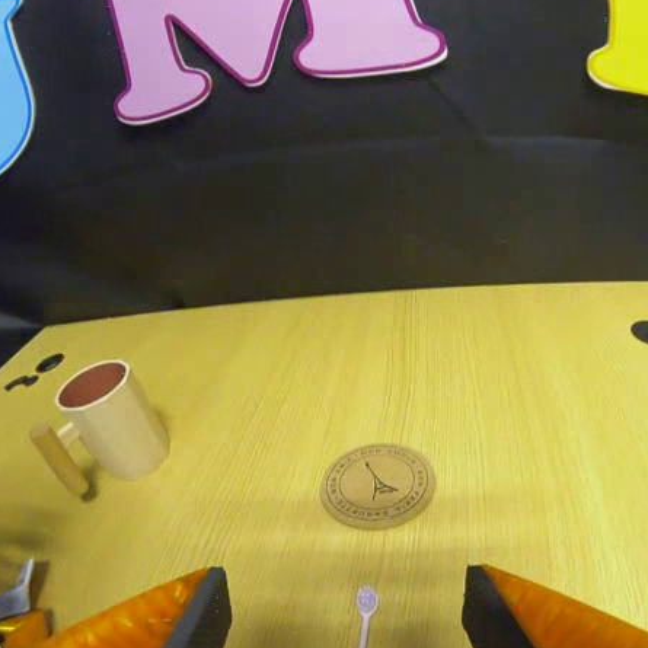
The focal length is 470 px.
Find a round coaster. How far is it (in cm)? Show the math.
Position in the image: (377, 482)
Edges: (322, 486), (433, 486)
Size in the image = 433 - 322 = 111 px
Physical size ≈ 8.3 cm
Depth = focal length * physical size / size in the image = 470 * 8.3 / 111 = 35.1 cm
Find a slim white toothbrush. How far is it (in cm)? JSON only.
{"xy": [364, 596], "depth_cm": 26.6}
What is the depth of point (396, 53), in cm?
36.5
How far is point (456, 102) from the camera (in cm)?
40.0
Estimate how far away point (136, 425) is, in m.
0.379
